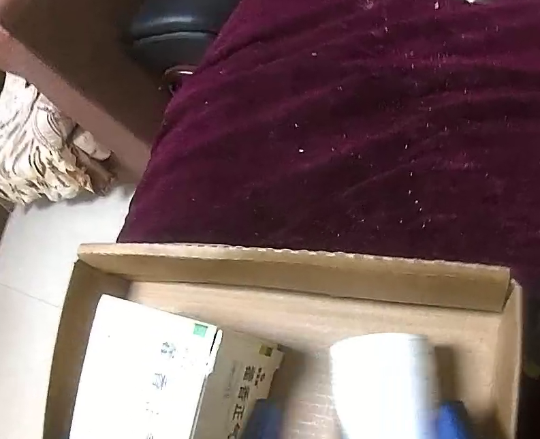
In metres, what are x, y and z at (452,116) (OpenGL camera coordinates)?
(0.083, 0.051, -0.181)

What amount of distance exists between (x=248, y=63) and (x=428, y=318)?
205 millimetres

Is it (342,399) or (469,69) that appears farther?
(469,69)

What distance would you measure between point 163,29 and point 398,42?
0.958 m

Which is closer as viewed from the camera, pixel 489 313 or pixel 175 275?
pixel 489 313

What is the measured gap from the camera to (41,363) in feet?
5.468

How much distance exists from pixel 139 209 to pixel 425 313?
19.3cm

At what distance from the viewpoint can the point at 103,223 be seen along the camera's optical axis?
1.714 meters

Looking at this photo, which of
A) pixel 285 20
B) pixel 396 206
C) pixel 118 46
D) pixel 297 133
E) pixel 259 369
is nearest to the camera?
pixel 259 369

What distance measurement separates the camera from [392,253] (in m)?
0.169

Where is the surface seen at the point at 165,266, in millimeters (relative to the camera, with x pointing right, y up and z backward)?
(-48, -20, -186)

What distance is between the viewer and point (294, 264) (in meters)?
0.144

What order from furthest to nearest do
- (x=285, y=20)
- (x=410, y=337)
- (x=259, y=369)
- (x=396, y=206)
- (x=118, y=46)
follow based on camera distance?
(x=118, y=46), (x=285, y=20), (x=396, y=206), (x=259, y=369), (x=410, y=337)

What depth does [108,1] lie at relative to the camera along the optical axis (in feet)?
3.319

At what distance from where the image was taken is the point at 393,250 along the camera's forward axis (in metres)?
0.170

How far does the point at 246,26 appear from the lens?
0.294 m

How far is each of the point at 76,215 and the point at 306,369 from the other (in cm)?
197.4

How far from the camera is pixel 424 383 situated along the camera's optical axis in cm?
11.4

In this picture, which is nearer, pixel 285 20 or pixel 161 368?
pixel 161 368

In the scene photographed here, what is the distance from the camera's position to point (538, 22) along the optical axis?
0.179 metres

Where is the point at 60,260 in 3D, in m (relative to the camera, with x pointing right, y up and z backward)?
(-1.019, -0.149, -1.837)

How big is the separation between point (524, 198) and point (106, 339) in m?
0.179

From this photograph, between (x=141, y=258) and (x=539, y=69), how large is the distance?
20.9cm
